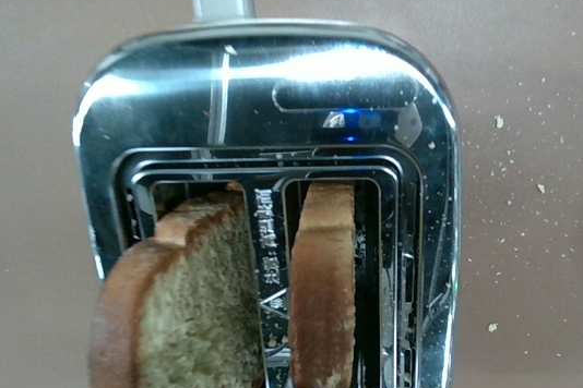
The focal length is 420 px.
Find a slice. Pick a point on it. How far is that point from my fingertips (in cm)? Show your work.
Where the fingertips would meet: pixel (326, 374), depth ≈ 16.4 cm
Slice: pixel (321, 303), depth ≈ 12.5 cm
Ahead = object depth - fingertip depth = 12.5 - 16.4 = -3.9 cm
Right of the fingertips ≈ 0.1 cm
Down from the fingertips ≈ -3.6 cm
Distance = sqrt(ahead^2 + right^2 + down^2) = sqrt((-3.9)^2 + 0.1^2 + (-3.6)^2) = 5.3 cm
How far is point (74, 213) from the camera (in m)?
0.358
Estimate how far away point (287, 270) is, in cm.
17.3
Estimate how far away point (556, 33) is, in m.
0.305
